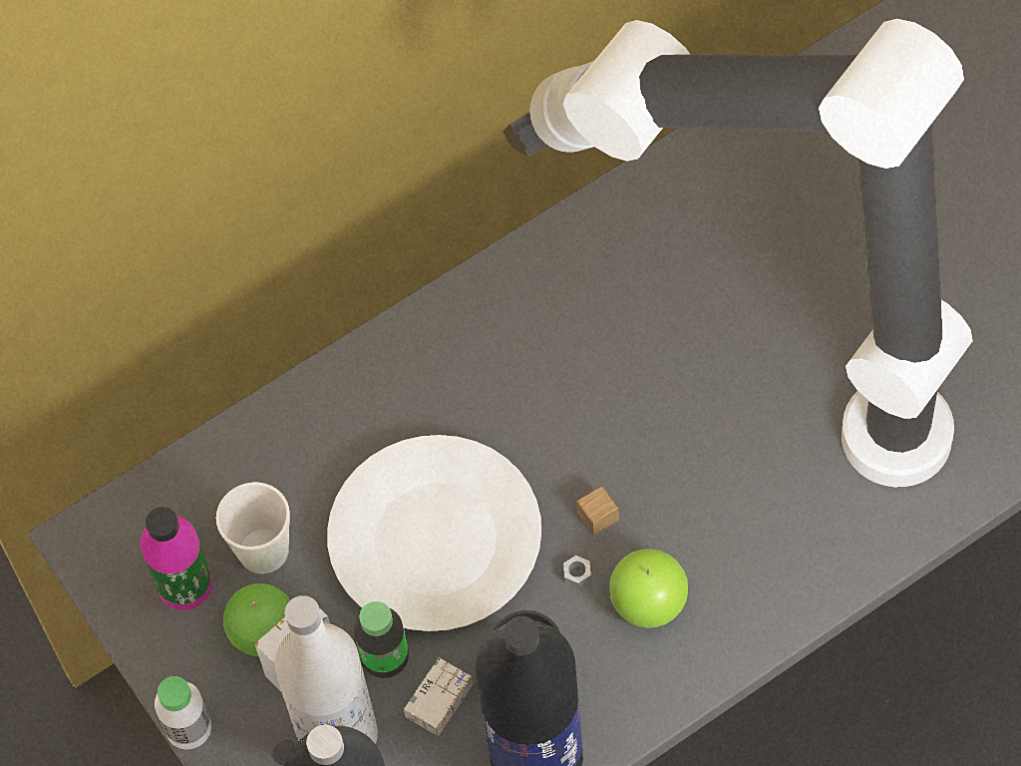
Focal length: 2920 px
* **less depth (the spot at (450, 597) vs the spot at (128, 703)):** The spot at (450, 597)
* **est. distance the bottle at (321, 673) to the cup at (255, 526):** 1.1 feet
* **the cup at (255, 526) depth (from camera):** 9.4 feet
* **the nut at (579, 579) depth:** 9.3 feet
* **camera-nearest of the bottle at (321, 673) and the spot at (209, 348):** The bottle at (321, 673)
